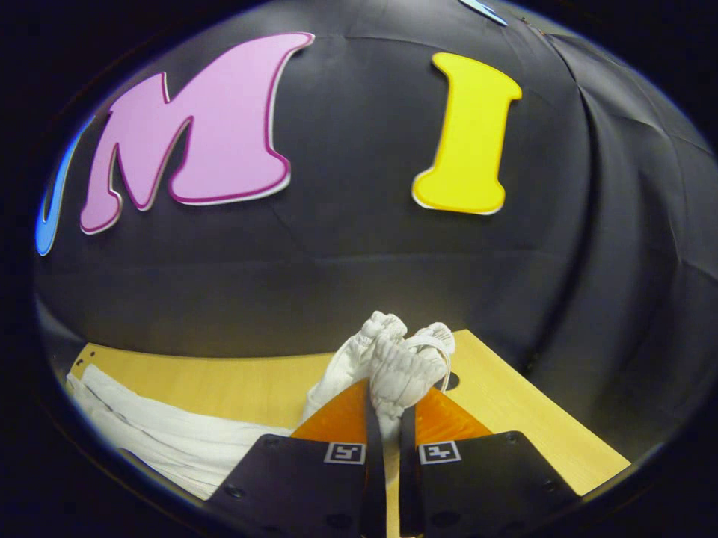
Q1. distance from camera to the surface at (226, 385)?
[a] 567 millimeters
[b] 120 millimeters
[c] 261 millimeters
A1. [c] 261 millimeters

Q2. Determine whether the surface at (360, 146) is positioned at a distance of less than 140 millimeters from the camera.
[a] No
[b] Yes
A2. [a] No

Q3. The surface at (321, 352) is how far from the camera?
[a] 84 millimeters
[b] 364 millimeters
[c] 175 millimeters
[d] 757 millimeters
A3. [b] 364 millimeters

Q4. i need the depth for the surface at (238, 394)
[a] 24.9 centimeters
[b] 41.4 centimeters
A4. [a] 24.9 centimeters

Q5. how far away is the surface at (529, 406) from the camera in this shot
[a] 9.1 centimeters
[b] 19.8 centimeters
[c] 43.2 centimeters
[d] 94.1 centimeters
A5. [b] 19.8 centimeters

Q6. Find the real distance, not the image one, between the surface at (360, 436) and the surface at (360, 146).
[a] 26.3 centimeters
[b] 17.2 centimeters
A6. [a] 26.3 centimeters

